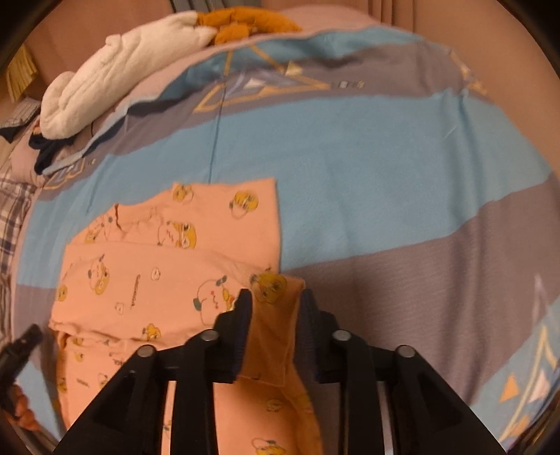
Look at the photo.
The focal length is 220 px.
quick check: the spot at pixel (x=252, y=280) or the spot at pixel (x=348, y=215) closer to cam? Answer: the spot at pixel (x=252, y=280)
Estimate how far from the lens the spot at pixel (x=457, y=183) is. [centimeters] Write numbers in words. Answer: seventeen centimetres
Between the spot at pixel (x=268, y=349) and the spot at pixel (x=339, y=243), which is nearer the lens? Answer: the spot at pixel (x=268, y=349)
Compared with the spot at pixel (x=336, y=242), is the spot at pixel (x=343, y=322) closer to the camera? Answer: yes
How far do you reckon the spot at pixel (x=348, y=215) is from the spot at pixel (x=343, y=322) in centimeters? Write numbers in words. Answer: nine centimetres
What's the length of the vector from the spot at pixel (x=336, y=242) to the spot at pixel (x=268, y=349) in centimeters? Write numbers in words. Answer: ten centimetres
